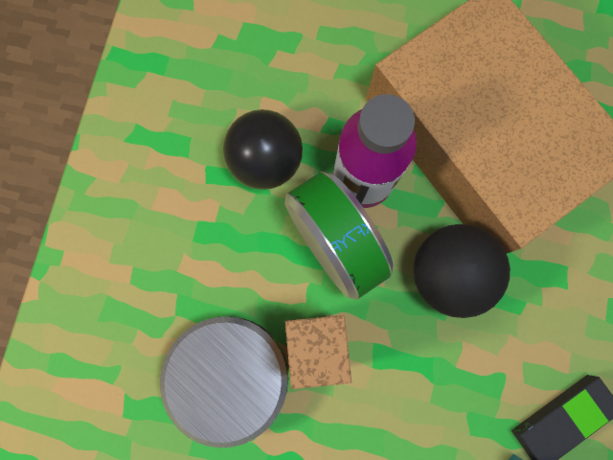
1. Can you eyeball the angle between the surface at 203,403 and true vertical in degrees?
90 degrees
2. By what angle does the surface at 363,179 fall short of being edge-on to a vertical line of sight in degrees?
1 degree
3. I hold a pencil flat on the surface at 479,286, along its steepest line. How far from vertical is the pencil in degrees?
66 degrees
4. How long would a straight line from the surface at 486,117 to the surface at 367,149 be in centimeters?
10.2 centimeters
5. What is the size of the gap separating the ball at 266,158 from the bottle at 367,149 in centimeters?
2.4 centimeters
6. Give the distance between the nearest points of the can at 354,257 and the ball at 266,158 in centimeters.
1.3 centimeters
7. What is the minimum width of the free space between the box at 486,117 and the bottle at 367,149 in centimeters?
1.5 centimeters
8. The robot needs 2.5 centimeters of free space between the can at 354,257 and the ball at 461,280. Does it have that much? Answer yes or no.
no
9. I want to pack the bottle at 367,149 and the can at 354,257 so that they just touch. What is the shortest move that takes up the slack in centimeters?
0.6 centimeters
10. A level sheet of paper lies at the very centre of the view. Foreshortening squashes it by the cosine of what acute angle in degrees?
9 degrees
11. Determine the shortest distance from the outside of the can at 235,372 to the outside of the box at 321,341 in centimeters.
0.4 centimeters
